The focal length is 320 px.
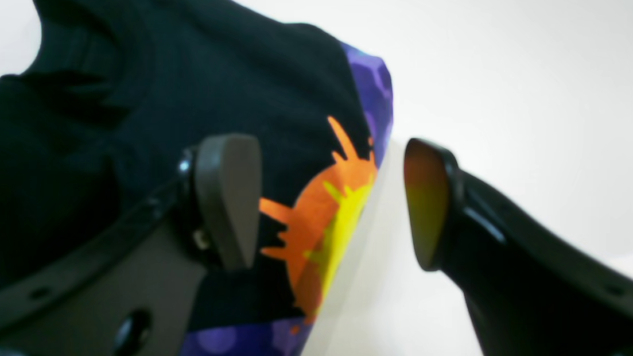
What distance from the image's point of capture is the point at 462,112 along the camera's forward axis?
0.23 metres

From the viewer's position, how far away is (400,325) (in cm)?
17.5

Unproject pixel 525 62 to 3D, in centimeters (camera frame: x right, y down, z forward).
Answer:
(17.0, -9.4, 24.8)

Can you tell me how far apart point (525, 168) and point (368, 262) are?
0.13 m

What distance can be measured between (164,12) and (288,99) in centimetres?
8.9

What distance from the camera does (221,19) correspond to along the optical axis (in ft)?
0.55

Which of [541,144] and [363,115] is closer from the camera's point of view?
[363,115]

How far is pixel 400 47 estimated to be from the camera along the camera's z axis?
0.25 meters

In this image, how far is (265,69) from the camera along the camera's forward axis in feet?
0.52

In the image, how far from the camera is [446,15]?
26.4 cm

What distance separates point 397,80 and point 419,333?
0.572 ft

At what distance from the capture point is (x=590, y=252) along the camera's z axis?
0.634 feet

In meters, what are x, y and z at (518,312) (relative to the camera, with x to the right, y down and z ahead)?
(0.041, 0.027, 0.061)

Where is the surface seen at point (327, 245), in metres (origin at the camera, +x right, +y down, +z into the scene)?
(0.005, 0.029, 0.137)

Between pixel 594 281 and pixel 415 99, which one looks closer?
pixel 594 281

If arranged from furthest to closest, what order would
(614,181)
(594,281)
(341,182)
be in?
(614,181)
(341,182)
(594,281)

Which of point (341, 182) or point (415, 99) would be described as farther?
point (415, 99)

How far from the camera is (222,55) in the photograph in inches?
6.57

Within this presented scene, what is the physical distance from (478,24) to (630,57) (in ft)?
0.44

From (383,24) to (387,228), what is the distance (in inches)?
6.66

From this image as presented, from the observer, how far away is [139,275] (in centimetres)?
6.7

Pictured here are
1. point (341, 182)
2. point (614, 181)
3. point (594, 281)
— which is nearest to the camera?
point (594, 281)

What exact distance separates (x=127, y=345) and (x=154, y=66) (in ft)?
0.49
